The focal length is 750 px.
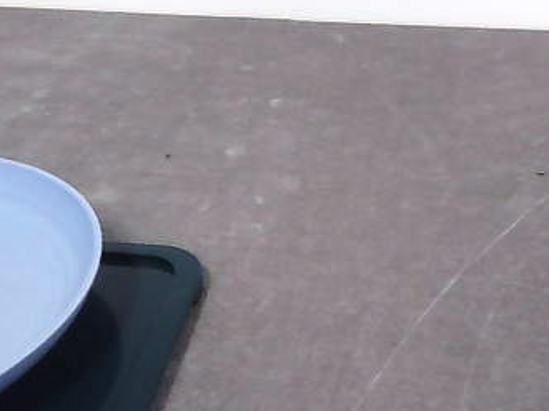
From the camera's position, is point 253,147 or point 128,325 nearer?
point 128,325

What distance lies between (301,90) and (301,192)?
0.15 m

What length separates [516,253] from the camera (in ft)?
1.23

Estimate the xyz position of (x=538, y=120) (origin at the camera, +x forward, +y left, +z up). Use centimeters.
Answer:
(52.2, -18.4, 5.9)

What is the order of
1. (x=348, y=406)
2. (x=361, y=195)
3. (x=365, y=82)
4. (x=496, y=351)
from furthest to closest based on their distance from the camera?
(x=365, y=82) > (x=361, y=195) > (x=496, y=351) > (x=348, y=406)

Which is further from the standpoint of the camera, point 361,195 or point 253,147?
point 253,147

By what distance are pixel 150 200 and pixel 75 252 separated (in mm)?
96

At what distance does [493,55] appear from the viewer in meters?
0.64

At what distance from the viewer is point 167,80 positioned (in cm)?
58.4

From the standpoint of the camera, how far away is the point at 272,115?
528 mm

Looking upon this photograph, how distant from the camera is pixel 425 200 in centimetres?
42.5

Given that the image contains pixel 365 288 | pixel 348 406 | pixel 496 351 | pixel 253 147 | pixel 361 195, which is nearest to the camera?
pixel 348 406

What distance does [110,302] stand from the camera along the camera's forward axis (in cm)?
33.6

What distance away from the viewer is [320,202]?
1.391 feet

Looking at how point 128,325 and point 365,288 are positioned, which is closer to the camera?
point 128,325

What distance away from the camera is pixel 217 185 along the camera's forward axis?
44.0cm

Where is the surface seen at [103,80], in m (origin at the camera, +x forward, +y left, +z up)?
(0.584, 0.127, 0.092)

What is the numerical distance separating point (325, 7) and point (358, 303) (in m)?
0.43

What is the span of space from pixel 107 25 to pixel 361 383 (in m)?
0.50

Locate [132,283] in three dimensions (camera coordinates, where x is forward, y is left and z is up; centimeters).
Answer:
(34.9, 6.5, -3.6)

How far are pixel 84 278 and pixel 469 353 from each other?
6.37 inches

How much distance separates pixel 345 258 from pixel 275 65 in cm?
27.9

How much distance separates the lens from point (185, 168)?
18.09 inches
